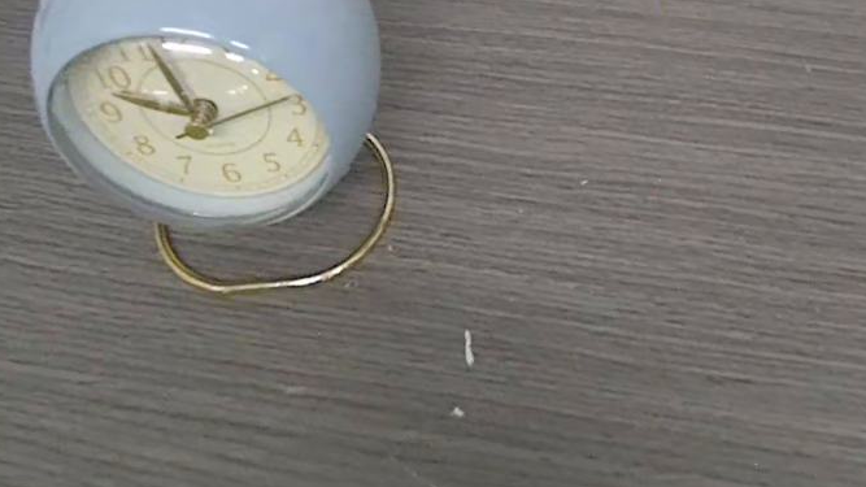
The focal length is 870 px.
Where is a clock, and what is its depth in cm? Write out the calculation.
Position in the image: (204, 70)
Edges: (36, 101), (379, 73)
Span in the image = √((379 - 36)² + (101 - 73)²) = 344 px
Actual span ≈ 8.5 cm
Depth = focal length × actual span / span in the image = 870 × 8.5 / 344 = 21.5 cm
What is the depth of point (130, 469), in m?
0.242
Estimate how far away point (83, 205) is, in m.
0.288
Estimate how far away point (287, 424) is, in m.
0.248
